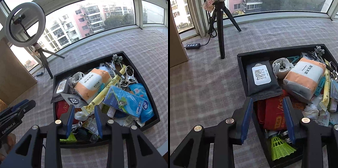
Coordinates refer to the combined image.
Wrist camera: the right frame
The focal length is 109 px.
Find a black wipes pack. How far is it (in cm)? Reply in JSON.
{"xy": [262, 80], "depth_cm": 25.8}
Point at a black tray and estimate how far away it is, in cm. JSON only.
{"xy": [241, 64], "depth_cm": 29.0}
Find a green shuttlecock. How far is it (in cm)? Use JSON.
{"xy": [280, 146], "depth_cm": 19.7}
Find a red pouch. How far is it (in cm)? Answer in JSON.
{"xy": [275, 114], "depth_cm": 22.0}
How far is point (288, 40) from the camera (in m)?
0.443
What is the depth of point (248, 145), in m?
0.222
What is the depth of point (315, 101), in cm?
23.5
